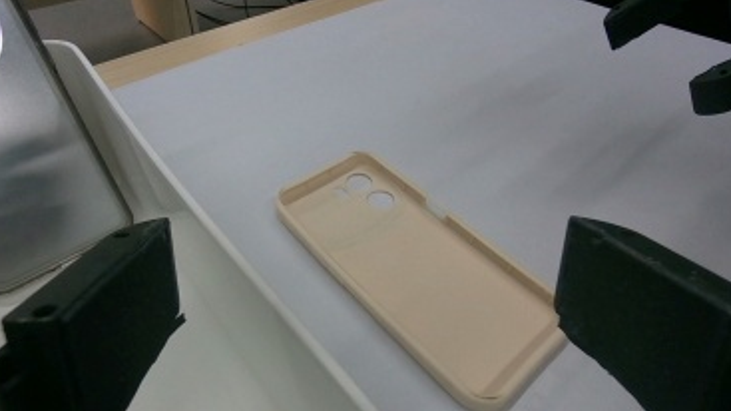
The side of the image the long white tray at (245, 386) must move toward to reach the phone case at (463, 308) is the right.
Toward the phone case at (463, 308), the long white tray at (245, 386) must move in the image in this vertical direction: up.
